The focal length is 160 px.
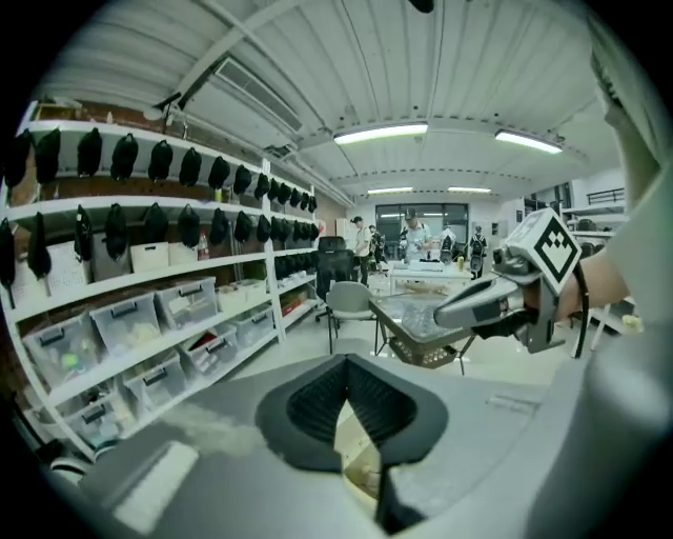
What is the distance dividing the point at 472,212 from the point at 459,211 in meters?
0.449

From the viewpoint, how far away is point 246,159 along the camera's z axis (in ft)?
5.613

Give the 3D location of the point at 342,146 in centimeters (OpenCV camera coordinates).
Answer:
(5.3, -222.4, 234.9)

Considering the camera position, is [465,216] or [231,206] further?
[465,216]

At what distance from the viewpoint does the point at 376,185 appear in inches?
151.20

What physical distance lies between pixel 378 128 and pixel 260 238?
182.4cm

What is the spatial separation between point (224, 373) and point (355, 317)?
1.204 m

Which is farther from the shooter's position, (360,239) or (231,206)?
(360,239)

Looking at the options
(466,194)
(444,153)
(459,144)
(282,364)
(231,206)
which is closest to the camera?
(231,206)

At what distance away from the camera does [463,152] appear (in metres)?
2.034

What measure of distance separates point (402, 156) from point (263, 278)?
3.265 metres

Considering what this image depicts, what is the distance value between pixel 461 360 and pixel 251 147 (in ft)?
9.997

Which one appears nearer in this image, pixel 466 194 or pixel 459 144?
pixel 459 144

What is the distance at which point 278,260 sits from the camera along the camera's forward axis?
5.300 feet

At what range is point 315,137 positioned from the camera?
1981 mm

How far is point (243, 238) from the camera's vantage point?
3.892ft

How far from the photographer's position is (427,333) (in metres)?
0.646

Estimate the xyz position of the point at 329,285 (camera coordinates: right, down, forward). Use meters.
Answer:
(-0.116, 0.148, 1.918)

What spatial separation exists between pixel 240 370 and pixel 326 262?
142.2 cm

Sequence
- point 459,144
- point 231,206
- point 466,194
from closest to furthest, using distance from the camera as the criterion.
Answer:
point 231,206
point 459,144
point 466,194

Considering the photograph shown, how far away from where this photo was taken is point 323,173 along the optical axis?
3.368m

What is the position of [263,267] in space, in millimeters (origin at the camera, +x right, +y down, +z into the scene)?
(-891, -68, 1763)

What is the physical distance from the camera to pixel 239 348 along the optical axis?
4.039 feet
